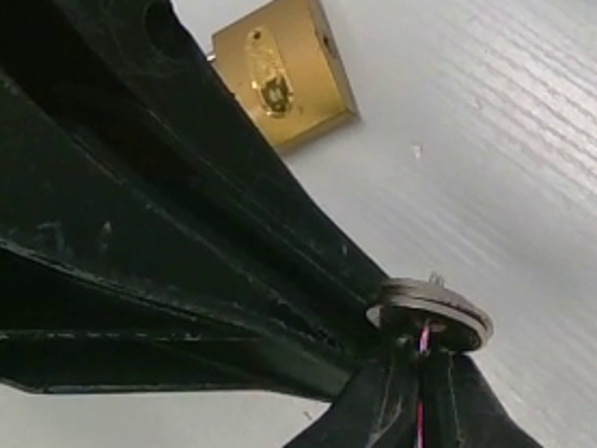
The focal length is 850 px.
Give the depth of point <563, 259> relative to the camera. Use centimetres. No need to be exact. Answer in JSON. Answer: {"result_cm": 28}
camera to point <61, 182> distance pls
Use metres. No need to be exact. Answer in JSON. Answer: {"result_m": 0.12}
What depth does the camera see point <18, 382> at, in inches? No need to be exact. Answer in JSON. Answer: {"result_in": 6}
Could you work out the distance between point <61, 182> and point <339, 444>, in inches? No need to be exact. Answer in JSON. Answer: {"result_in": 2}
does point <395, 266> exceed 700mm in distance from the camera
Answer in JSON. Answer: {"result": false}
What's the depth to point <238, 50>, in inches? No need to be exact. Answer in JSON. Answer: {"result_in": 13}
